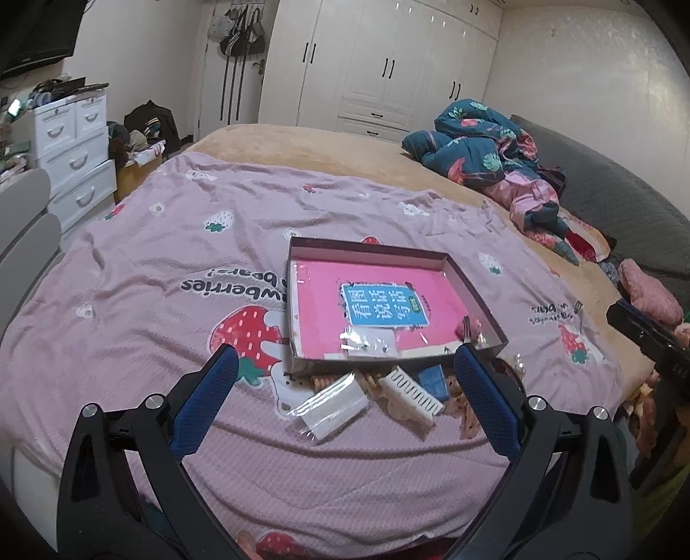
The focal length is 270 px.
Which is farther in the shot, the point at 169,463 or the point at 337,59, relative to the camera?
the point at 337,59

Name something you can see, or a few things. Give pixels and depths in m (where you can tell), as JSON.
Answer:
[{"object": "earring card", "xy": [373, 345], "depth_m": 0.313}, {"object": "white comb clip", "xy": [412, 394], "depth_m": 0.248}, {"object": "clear packet", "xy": [332, 407]}, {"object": "pink strawberry blanket", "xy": [173, 267], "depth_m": 0.340}, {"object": "shallow box", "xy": [475, 297], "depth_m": 0.412}]

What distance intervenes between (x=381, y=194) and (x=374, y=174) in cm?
26.0

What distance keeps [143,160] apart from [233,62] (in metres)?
2.059

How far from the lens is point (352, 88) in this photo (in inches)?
85.36

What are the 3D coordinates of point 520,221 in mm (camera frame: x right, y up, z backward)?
(701, 213, -876)

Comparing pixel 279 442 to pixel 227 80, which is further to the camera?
pixel 227 80

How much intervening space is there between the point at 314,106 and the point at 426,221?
7.477ft

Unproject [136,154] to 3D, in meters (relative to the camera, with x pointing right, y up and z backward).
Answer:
(-1.233, 0.710, -1.090)

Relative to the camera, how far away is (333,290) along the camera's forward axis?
0.392m

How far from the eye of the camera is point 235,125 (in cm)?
134.2

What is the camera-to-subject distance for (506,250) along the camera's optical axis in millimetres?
649

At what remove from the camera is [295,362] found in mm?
252

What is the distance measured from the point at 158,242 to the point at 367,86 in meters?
2.625

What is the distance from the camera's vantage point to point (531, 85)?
157.9 centimetres

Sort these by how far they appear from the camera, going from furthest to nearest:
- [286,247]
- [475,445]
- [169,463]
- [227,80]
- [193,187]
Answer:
[227,80] → [193,187] → [286,247] → [475,445] → [169,463]

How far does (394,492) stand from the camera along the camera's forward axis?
0.185 metres

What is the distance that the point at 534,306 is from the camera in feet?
1.543
